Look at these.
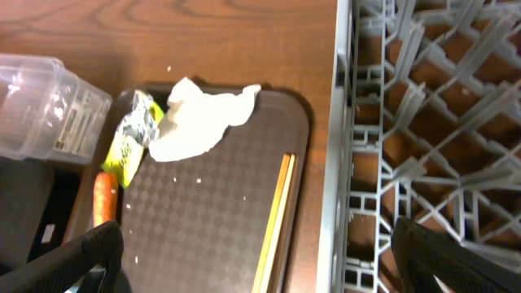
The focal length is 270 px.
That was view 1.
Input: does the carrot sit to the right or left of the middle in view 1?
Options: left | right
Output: left
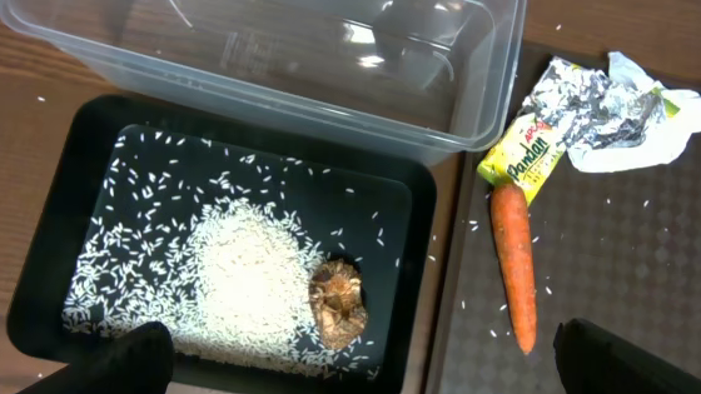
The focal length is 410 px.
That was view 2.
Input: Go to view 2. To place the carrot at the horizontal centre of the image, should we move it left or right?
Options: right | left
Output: left
